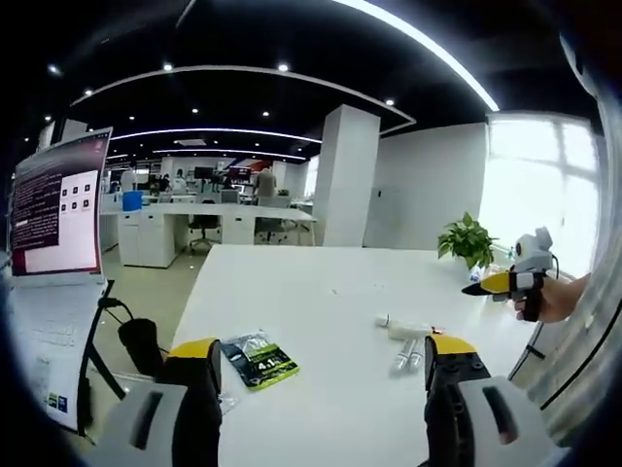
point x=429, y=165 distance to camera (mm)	2740
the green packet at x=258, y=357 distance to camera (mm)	363
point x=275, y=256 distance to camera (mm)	996
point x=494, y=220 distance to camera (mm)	1836
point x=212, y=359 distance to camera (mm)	75
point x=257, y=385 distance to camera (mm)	292
